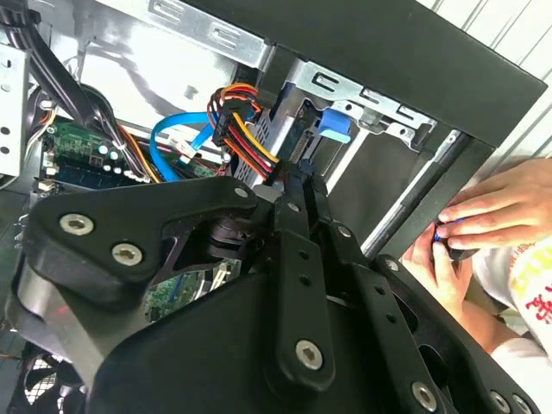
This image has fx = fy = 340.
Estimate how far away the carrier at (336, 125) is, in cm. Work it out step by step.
True size ~ 1.4 cm
Edge pixels: (332, 138), (341, 112)
Apparent size = sqrt((341 - 332)**2 + (138 - 112)**2) = 28 px
Distance from the camera = focal length * true size / apparent size = 340 * 1.4 / 28 = 17.0 cm
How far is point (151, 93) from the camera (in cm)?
30.3
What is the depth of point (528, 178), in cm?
39.9
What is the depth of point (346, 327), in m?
0.083
